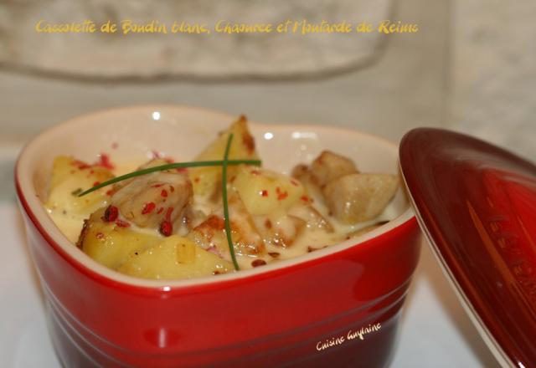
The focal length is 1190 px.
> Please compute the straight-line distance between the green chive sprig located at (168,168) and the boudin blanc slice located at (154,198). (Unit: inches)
Approximately 0.7 inches.
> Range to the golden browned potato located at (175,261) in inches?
Approximately 10.3 inches.
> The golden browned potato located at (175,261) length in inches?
Approximately 1.0 inches.
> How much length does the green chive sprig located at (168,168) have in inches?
Approximately 1.8 inches.
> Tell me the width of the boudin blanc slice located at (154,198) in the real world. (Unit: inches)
Approximately 0.7 inches.
